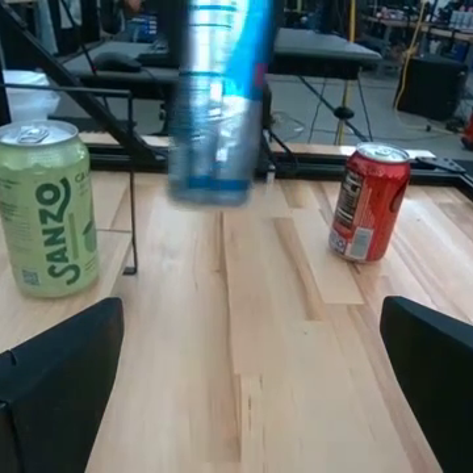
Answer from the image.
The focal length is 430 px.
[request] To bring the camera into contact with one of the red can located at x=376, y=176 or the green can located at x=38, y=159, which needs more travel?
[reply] the red can
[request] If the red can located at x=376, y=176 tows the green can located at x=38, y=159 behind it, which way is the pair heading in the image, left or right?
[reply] right
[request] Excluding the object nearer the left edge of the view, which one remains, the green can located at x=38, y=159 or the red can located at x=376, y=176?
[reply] the red can
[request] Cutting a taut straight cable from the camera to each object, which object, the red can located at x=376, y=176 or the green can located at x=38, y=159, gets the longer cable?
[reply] the red can
